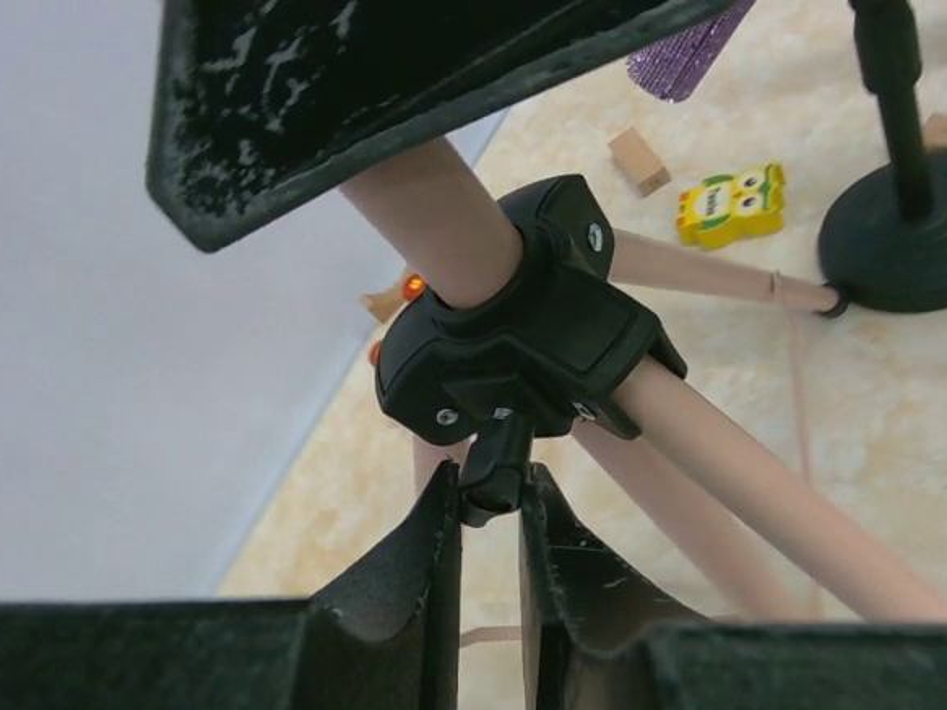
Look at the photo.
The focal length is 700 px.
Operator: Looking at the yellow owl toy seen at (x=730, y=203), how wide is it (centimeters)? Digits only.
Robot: 7.0
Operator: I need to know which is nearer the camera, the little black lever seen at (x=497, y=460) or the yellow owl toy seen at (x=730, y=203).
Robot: little black lever
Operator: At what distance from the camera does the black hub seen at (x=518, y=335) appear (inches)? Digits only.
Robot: 4.7
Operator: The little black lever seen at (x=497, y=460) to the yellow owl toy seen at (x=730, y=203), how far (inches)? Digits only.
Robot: 15.9
